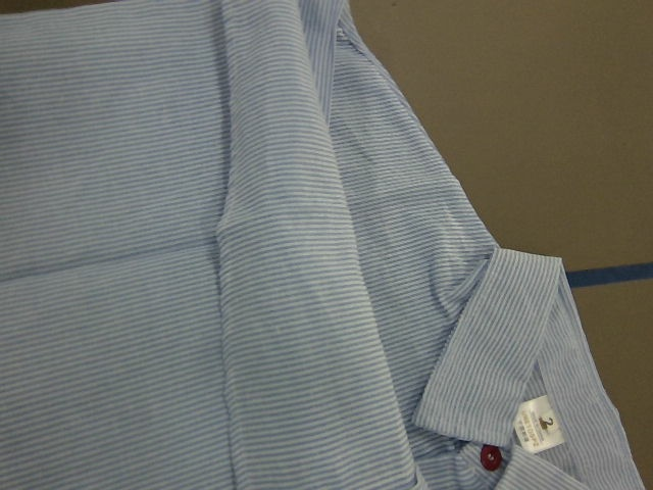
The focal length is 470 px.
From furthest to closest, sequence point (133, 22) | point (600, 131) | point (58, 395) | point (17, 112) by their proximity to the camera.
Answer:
point (600, 131), point (133, 22), point (17, 112), point (58, 395)

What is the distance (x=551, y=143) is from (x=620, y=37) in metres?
0.11

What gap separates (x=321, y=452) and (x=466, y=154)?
0.608ft

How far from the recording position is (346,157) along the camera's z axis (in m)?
0.27

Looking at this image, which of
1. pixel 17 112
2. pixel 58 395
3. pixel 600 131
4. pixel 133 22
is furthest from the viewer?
pixel 600 131

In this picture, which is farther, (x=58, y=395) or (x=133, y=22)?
(x=133, y=22)

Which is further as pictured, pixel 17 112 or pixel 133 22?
pixel 133 22

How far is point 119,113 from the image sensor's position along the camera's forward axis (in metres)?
0.24

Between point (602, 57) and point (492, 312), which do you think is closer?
point (492, 312)

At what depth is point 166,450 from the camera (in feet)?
0.66

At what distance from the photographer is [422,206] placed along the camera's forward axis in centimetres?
26.4

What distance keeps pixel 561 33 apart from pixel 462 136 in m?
0.12

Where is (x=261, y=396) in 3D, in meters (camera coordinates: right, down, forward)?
(-0.029, 0.067, 0.206)

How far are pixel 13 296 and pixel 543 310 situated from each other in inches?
10.29

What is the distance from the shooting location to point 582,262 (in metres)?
0.28

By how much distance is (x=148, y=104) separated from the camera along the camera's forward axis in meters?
0.25

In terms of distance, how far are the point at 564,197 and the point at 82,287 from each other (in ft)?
0.90

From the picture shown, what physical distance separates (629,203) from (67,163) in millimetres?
327

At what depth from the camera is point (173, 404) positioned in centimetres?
20.7

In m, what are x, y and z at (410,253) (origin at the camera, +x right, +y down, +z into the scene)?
(0.045, 0.005, 0.254)

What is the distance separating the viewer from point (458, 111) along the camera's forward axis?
0.29 metres

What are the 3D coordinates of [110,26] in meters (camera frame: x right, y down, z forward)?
(-0.117, -0.117, 0.254)

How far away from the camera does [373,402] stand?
210 millimetres
